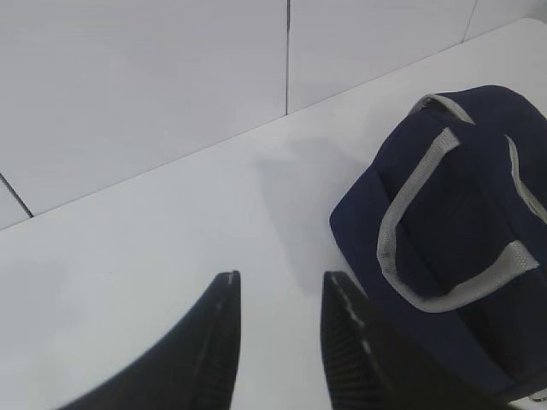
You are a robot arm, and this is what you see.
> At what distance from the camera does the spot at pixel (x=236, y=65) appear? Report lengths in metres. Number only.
0.560
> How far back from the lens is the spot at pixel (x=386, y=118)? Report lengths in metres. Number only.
0.695
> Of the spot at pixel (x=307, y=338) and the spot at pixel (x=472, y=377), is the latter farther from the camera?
No
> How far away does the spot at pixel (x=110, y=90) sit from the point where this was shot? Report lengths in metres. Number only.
0.481
